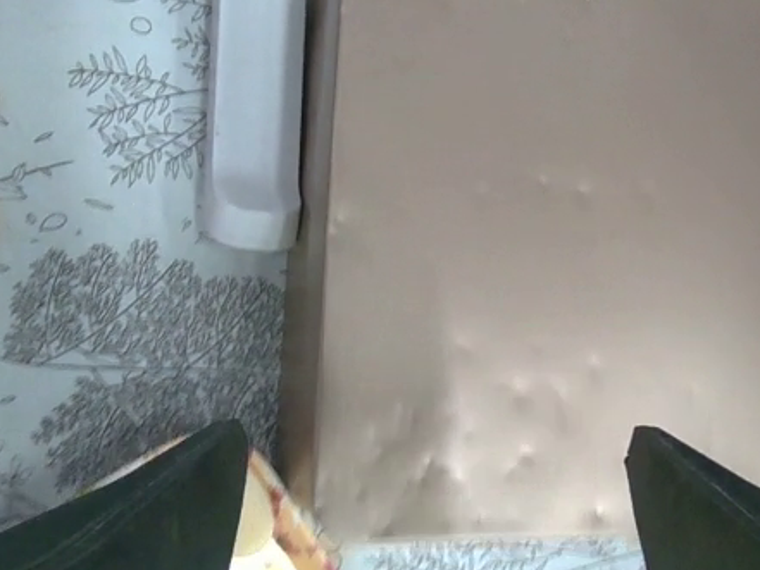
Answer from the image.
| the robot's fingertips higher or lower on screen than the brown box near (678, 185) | Lower. |
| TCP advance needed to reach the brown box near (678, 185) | 12.3 centimeters. |
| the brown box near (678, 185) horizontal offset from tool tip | 7.9 centimeters right. |
